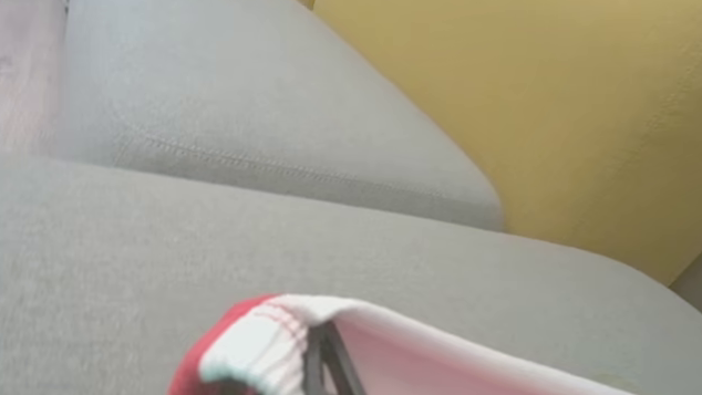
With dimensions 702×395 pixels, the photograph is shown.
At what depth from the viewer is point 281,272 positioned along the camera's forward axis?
0.32 metres

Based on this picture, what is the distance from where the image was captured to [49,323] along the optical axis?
214 millimetres

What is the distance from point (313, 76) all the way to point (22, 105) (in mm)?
773

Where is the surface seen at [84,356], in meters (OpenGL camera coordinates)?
(-0.110, -0.065, -0.206)

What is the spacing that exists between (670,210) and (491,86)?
32.1cm

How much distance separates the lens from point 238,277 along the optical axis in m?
0.29

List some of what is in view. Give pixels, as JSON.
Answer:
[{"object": "white band", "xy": [270, 363]}]

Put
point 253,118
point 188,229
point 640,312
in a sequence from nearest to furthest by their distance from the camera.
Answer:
point 188,229
point 640,312
point 253,118

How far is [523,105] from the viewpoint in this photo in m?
0.86

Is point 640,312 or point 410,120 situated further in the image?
point 410,120

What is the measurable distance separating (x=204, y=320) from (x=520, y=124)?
70.2 cm

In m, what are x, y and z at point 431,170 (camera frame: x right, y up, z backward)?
(0.101, 0.032, -0.723)

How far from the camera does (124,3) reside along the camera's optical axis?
84.8 centimetres

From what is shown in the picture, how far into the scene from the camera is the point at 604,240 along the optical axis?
777 mm

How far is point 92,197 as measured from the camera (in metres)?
0.32

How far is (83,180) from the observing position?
1.110 ft

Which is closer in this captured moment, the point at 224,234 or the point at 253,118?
the point at 224,234

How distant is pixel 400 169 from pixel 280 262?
0.38m
